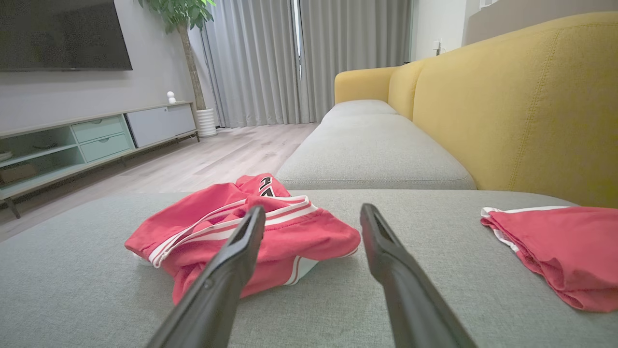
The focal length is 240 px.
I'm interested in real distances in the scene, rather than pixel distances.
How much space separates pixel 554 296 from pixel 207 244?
334 millimetres

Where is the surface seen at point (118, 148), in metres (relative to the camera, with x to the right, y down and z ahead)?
(-1.652, -0.386, 2.015)

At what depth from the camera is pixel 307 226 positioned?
0.227 metres

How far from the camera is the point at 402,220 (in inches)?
13.43

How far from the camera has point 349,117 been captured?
140.0 cm

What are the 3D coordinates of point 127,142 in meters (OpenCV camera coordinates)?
(-1.631, -0.457, 2.095)

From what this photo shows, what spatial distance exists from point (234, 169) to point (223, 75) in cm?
259.1

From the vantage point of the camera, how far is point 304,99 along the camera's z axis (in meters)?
3.658

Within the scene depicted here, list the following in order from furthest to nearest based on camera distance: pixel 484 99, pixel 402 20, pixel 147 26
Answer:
pixel 402 20, pixel 147 26, pixel 484 99

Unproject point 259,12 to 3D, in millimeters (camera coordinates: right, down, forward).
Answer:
(-697, -2548, 3295)

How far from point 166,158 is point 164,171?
486mm

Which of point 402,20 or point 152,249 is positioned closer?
point 152,249

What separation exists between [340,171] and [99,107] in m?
2.647

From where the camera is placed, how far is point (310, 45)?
3347 millimetres

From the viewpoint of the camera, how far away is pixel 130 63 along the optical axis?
2348 millimetres

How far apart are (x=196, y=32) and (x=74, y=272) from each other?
4.236m

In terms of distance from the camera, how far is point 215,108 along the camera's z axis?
393.8cm

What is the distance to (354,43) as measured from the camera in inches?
127.70

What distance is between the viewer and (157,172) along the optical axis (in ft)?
6.536

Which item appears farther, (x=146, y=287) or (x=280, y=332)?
(x=146, y=287)

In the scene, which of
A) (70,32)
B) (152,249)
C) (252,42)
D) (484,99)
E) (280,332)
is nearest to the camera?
(280,332)

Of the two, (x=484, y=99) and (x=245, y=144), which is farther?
(x=245, y=144)

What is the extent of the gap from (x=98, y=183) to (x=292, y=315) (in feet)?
7.676
